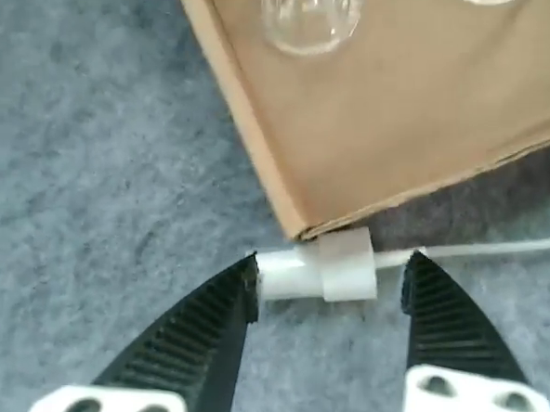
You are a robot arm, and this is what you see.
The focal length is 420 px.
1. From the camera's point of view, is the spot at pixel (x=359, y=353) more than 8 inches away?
no
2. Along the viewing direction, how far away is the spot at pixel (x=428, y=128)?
5.7 inches
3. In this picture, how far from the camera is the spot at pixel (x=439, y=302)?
4.1 inches
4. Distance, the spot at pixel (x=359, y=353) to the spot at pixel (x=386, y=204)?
2.5 inches
